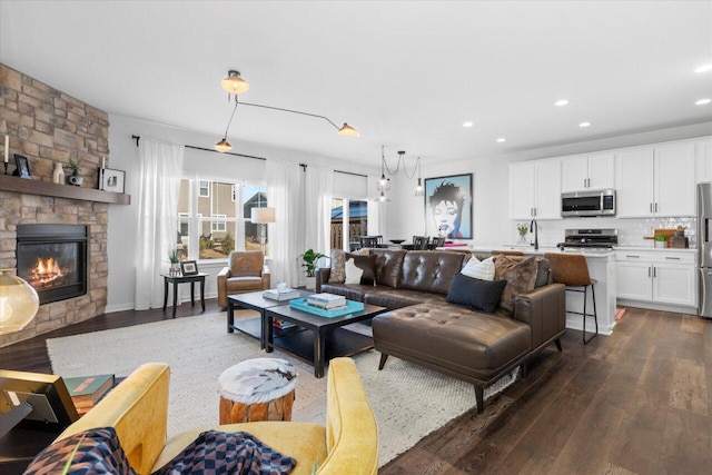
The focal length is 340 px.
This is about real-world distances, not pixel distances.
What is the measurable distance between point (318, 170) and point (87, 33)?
4370 mm

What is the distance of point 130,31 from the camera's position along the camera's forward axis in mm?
2688

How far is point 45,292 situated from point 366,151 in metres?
5.19

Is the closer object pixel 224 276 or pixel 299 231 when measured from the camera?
pixel 224 276

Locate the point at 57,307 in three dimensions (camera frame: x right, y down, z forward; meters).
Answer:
(-3.41, 0.80, 3.87)

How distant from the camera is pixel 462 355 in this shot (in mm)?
2188

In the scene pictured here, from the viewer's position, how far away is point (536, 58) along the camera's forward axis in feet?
10.0

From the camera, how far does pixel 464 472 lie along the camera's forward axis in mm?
1618

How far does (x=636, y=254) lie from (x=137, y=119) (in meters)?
7.55

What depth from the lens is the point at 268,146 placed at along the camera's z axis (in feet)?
20.3

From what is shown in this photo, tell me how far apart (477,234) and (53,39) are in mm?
6933

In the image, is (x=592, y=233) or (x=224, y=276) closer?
(x=224, y=276)

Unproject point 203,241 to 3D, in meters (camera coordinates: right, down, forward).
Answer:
(-2.57, 0.07, 5.70)

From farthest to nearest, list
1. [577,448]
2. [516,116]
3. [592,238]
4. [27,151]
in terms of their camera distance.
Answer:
[592,238], [516,116], [27,151], [577,448]

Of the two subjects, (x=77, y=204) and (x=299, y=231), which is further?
(x=299, y=231)

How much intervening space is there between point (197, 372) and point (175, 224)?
3088mm

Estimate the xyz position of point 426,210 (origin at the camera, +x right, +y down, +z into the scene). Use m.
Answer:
(1.67, -0.63, 8.01)

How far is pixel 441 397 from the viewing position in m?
2.31

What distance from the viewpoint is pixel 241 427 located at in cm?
114

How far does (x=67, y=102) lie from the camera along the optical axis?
157 inches

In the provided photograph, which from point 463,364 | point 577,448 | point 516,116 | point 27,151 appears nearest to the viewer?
point 577,448

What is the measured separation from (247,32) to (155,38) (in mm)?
786

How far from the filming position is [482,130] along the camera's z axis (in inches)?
207
